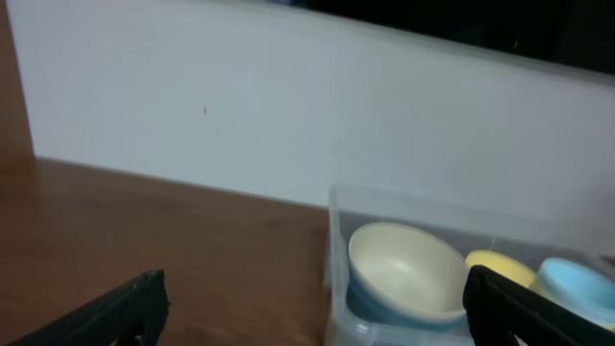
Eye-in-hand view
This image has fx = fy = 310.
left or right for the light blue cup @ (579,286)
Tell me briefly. Right, no doubt.
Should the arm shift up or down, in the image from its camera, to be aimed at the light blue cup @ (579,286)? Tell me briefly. Camera frame says down.
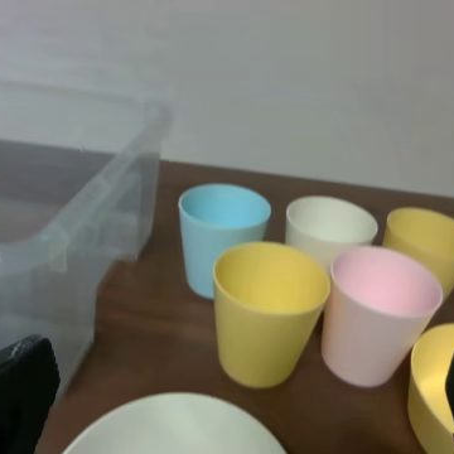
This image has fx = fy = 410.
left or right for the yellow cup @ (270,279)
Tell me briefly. Right, no doubt.
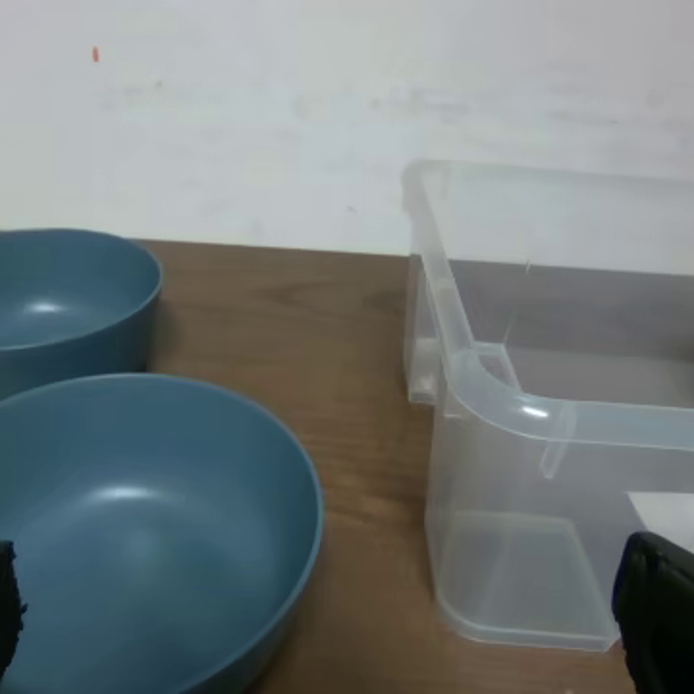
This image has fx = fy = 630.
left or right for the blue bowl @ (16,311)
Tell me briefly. Left, no doubt.
